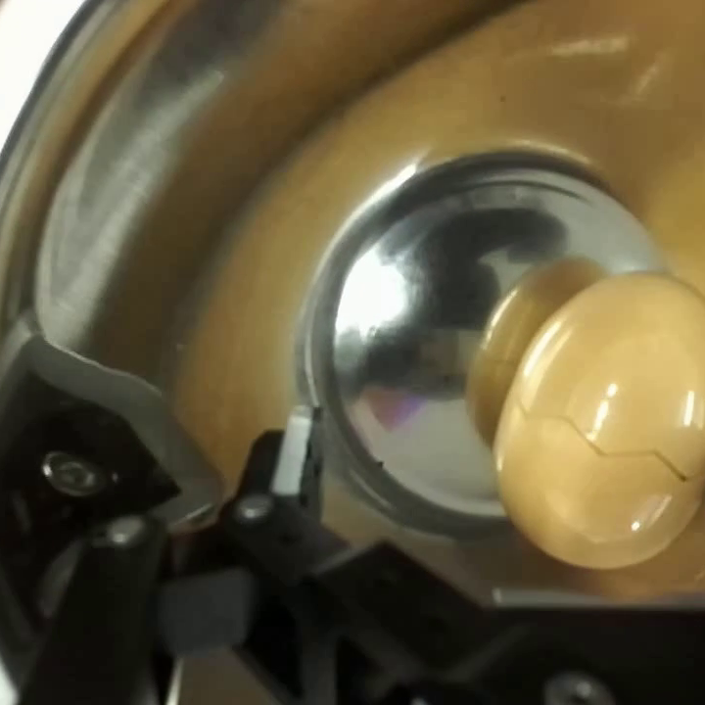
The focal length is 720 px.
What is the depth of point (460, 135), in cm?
16.0
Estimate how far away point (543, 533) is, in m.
0.146
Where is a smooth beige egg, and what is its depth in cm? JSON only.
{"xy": [622, 395], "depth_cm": 14.0}
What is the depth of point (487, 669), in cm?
7.6
